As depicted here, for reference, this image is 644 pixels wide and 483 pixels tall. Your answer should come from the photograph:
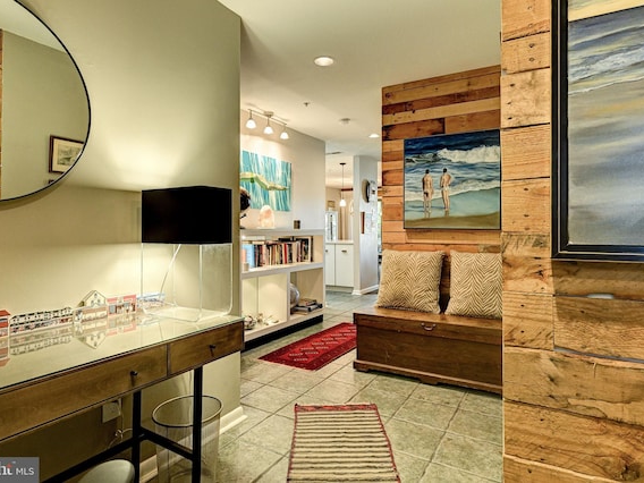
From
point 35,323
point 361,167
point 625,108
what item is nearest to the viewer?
point 625,108

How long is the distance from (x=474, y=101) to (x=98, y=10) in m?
3.01

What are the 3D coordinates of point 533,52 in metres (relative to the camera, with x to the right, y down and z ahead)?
(0.60, -0.53, 1.10)

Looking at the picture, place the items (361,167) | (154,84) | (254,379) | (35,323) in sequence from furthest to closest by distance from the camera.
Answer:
(361,167)
(254,379)
(154,84)
(35,323)

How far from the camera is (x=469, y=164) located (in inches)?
139

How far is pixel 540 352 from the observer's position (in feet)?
3.60

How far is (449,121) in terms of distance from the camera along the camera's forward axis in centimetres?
368

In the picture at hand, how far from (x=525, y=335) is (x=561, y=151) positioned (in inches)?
20.3

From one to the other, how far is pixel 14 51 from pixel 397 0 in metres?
2.01

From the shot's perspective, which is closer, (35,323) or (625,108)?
(625,108)

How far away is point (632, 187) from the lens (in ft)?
3.12

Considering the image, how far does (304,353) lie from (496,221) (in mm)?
2190

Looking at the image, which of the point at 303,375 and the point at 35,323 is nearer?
the point at 35,323

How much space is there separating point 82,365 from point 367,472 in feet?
4.81

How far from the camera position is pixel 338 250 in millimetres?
7644

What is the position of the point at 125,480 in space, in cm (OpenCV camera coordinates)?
(-79, 95, 156)

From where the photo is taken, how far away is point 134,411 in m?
1.83

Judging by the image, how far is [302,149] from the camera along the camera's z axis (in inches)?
217

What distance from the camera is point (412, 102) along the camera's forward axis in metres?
3.84

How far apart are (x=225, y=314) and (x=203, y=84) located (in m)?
1.36

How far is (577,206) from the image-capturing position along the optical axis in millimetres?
1011

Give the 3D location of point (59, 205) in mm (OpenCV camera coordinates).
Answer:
(-1076, -147, 1598)

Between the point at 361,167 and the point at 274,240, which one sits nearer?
the point at 274,240
